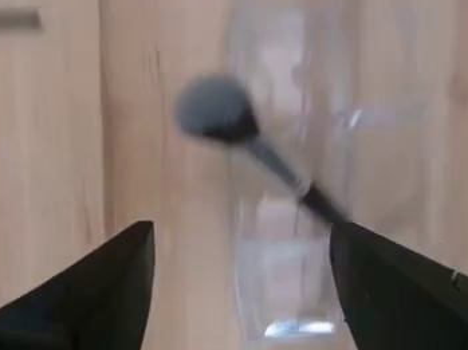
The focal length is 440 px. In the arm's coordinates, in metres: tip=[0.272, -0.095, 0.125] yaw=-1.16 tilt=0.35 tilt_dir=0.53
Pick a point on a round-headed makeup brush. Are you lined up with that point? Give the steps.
Round-headed makeup brush: at (242, 142)
Where the gripper would land: (235, 202)
Gap right in the image ~ 0.003 m
Gap up in the image ~ 0.032 m
Image right, in the arm's axes = (cos(yaw), sin(yaw)) = (cos(-1.16), sin(-1.16)) = (0.399, -0.917)
Image up, in the arm's axes = (-sin(yaw), cos(yaw)) = (0.917, 0.399)
Move = gap right * image right + gap up * image up = 0.003 * (0.399, -0.917) + 0.032 * (0.917, 0.399) = (0.031, 0.010) m
Goal = tip + move = (0.272, -0.095) + (0.031, 0.010) = (0.303, -0.085) m
Length of the move = sqrt(0.031**2 + 0.010**2) = 0.033 m
Lined up (within 0.02 m)? 0.033 >= 0.02, so no
